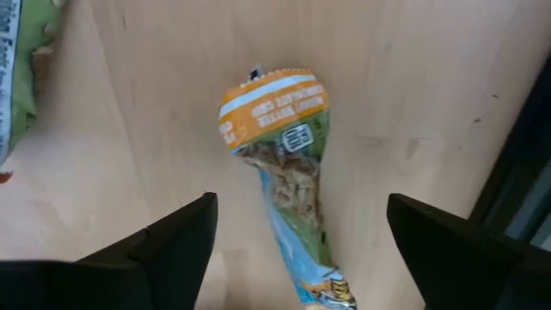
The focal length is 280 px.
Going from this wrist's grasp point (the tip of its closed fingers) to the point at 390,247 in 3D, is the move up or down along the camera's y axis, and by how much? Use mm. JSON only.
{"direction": "down", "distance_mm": 30}

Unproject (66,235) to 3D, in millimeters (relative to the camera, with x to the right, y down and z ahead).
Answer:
(-113, 42, 147)

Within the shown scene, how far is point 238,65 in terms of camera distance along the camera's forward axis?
0.102 m

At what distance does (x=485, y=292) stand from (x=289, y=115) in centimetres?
6.6

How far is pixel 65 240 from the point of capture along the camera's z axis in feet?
0.490

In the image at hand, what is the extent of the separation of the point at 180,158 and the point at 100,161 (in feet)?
0.121

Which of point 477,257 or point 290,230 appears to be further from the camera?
point 290,230

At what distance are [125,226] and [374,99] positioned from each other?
136 mm

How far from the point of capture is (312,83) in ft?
0.304

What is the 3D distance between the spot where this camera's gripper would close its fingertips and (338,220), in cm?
3.9

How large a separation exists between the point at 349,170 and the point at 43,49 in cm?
12.2

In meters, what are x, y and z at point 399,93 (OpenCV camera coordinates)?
(0.047, -0.025, 0.107)

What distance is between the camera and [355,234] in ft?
0.477

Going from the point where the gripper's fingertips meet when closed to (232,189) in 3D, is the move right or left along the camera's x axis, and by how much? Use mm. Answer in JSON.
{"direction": "left", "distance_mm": 31}

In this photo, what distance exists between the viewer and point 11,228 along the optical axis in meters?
0.145

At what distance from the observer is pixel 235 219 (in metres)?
0.140

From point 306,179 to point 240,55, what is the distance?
50 millimetres

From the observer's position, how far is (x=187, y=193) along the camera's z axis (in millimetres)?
132

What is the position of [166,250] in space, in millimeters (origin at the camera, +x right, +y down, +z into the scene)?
(-26, 22, 65)

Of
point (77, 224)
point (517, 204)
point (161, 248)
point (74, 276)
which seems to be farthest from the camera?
point (77, 224)

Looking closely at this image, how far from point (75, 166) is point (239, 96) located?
0.090 metres

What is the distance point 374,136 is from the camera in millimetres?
116

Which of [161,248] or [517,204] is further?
[517,204]

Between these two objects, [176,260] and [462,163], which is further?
[462,163]

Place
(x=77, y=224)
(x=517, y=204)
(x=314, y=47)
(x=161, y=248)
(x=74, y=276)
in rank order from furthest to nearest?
1. (x=77, y=224)
2. (x=517, y=204)
3. (x=314, y=47)
4. (x=161, y=248)
5. (x=74, y=276)

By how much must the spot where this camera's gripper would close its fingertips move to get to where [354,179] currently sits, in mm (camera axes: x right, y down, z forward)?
(25, -8, 18)

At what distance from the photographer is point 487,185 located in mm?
127
